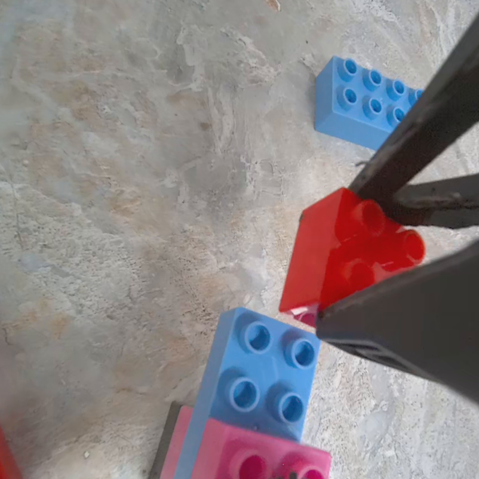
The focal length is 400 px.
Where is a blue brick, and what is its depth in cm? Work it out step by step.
Location: (364, 102)
Edge pixels: (346, 139), (375, 70)
Size in the image = sqrt((375 - 346)**2 + (139 - 70)**2) = 75 px
Physical size ~ 3.7 cm
Depth = focal length * physical size / size in the image = 400 * 3.7 / 75 = 19.7 cm
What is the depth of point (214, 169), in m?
0.181
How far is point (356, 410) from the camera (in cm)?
19.3
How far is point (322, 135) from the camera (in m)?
0.210
